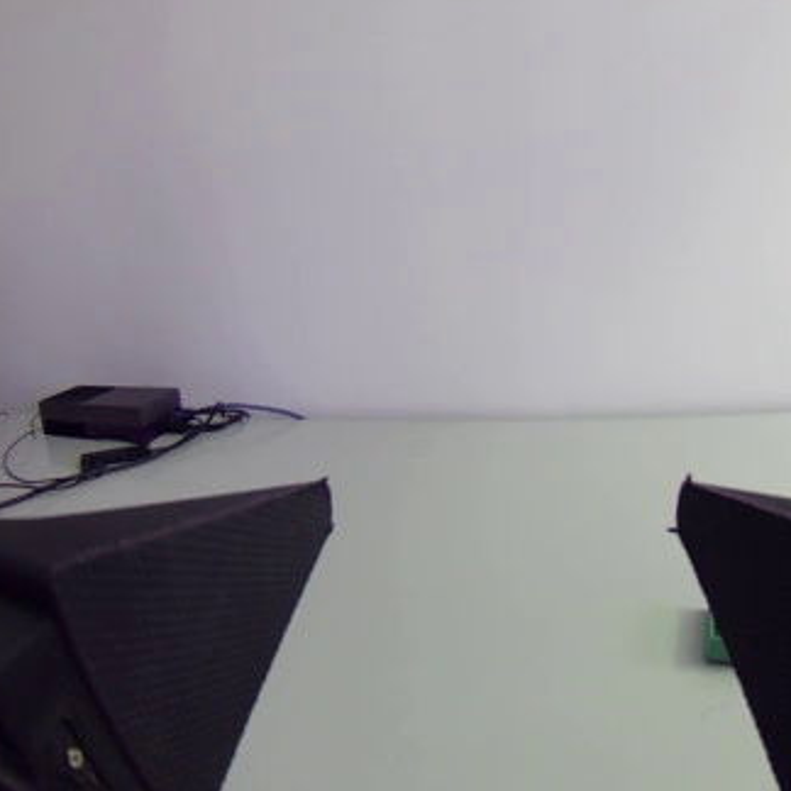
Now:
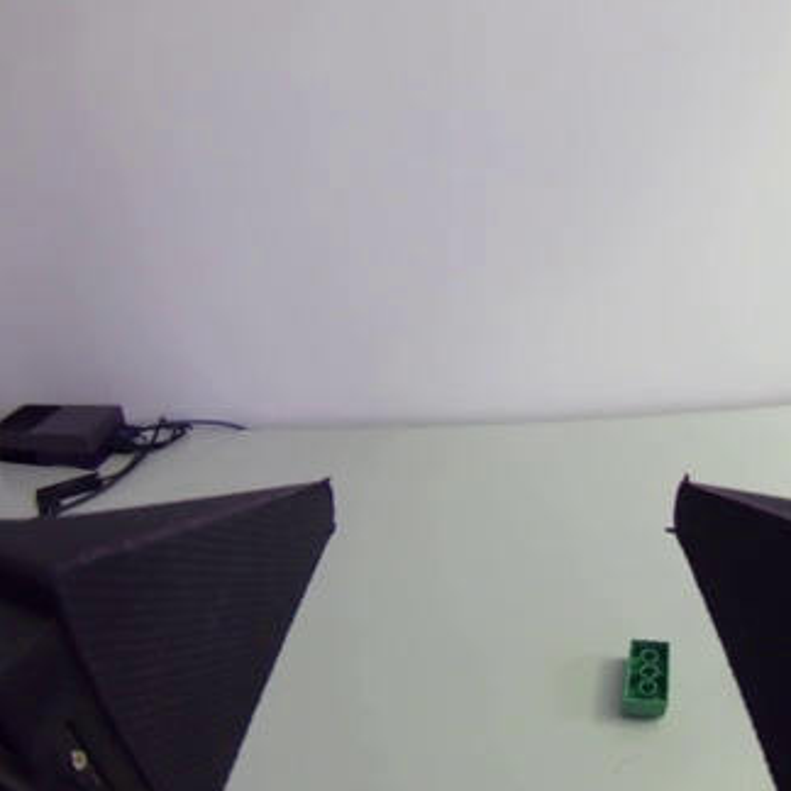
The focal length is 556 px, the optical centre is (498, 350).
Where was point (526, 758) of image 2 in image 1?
[592, 705]
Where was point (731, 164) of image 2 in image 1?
[784, 163]
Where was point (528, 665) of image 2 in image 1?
[594, 615]
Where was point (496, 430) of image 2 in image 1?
[559, 424]
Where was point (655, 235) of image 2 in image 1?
[715, 230]
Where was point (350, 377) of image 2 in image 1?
[412, 366]
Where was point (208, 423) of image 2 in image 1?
[264, 409]
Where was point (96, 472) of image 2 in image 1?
[145, 445]
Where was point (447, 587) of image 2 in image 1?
[507, 546]
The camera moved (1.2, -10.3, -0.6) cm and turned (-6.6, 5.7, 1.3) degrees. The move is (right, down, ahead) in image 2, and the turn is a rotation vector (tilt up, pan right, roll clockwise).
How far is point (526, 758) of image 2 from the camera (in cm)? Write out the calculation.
Match in image 1: (592, 705)
Lens distortion: too large to triangulate
Depth ≈ 29.7 cm
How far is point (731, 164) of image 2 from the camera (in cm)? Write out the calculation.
Match in image 1: (784, 163)
Lens distortion: too large to triangulate
Depth ≈ 72.3 cm
